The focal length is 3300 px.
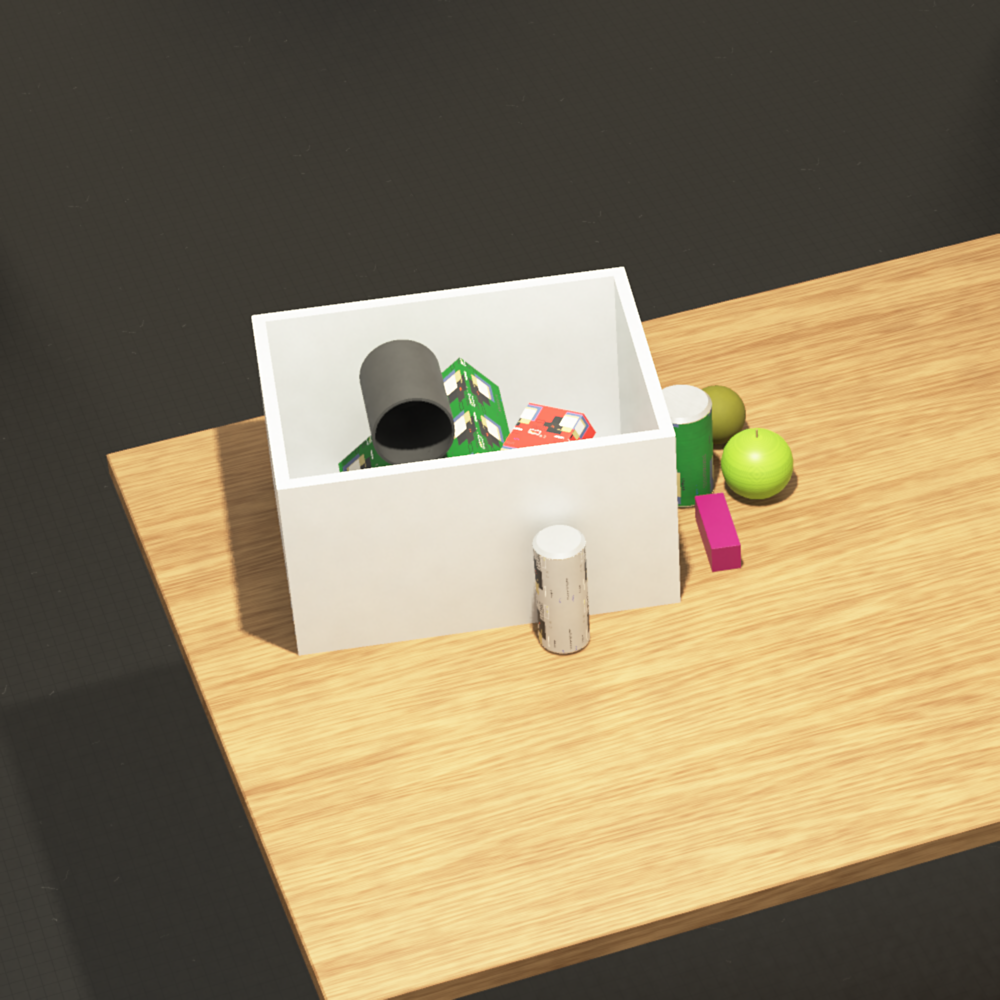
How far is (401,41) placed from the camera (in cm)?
552.0

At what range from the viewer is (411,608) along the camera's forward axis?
3.387m

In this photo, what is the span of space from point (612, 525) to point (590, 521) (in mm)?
24

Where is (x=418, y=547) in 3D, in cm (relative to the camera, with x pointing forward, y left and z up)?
(333.8, 8.2, -4.8)

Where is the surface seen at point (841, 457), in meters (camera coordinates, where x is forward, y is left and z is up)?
(3.607, -0.373, 0.046)

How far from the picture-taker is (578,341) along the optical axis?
3565 millimetres

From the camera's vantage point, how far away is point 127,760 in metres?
4.191

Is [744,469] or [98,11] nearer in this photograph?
[744,469]

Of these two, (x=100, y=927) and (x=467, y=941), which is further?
(x=100, y=927)

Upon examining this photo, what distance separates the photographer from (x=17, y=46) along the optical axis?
5580mm

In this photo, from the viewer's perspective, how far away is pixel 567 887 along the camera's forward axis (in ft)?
10.249

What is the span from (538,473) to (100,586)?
4.280 ft

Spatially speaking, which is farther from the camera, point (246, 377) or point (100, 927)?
point (246, 377)

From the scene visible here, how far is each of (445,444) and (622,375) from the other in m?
0.291

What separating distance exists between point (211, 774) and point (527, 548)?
3.087 feet

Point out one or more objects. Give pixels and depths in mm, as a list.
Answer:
- mug [406,403]: 3441 mm
- block [717,532]: 3468 mm

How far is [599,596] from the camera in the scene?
341.3 centimetres

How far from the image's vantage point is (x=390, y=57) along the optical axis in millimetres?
5482
